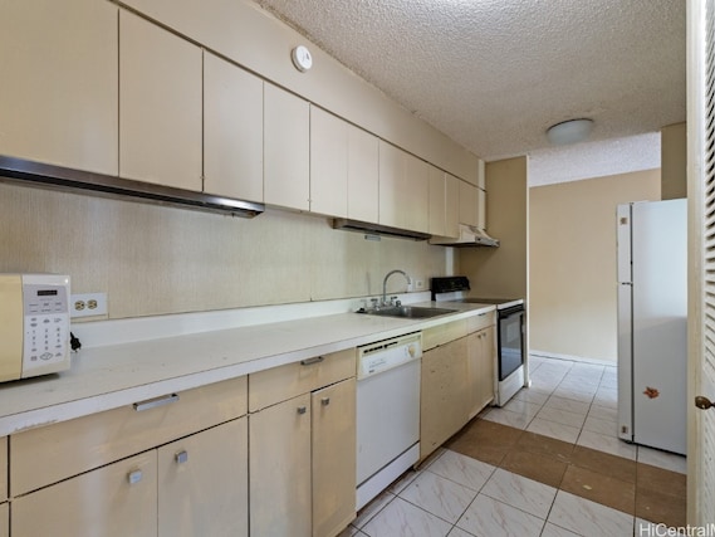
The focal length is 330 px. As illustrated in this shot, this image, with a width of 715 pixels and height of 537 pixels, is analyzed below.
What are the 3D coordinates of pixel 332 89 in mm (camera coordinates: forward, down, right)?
(1921, -1035, -152)

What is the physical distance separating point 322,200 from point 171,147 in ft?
2.67

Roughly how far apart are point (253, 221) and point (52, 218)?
86 cm

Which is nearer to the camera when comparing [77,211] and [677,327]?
[77,211]

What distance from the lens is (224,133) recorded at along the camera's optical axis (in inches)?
55.2

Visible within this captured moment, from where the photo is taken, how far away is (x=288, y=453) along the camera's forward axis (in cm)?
127

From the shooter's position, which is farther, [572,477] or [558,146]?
[558,146]

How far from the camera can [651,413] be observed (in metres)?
2.43

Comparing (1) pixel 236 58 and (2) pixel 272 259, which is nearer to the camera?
(1) pixel 236 58

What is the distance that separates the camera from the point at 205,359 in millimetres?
1116

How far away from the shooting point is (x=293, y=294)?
2.05 m

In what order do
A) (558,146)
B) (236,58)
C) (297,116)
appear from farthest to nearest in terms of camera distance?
(558,146) > (297,116) > (236,58)

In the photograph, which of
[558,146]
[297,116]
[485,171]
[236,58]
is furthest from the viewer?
[485,171]

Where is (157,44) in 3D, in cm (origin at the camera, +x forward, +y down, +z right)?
(120, -83, -75)

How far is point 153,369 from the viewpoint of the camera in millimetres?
995

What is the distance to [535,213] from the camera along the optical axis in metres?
4.86

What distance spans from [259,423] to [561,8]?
2.26 m

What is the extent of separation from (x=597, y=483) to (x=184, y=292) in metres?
2.53

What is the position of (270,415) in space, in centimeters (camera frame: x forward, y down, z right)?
(121, 54, -32)

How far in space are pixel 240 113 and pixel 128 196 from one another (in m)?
0.59

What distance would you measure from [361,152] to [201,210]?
1057 mm

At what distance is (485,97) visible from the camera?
244 centimetres

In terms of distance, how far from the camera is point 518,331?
3.44m
